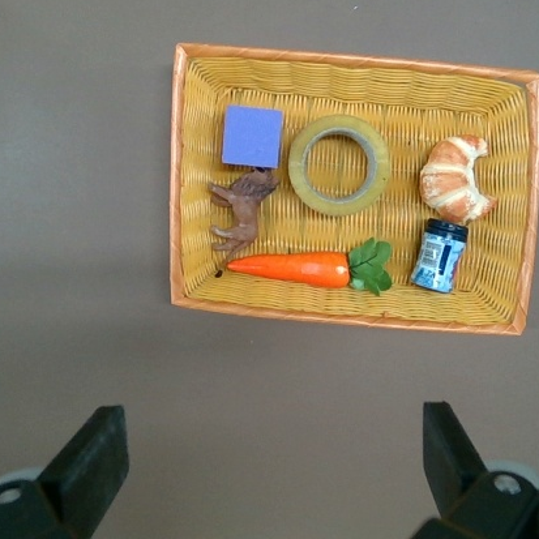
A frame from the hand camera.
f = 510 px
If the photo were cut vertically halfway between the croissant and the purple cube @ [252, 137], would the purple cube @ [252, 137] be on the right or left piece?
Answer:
left
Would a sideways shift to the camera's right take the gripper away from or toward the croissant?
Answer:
toward
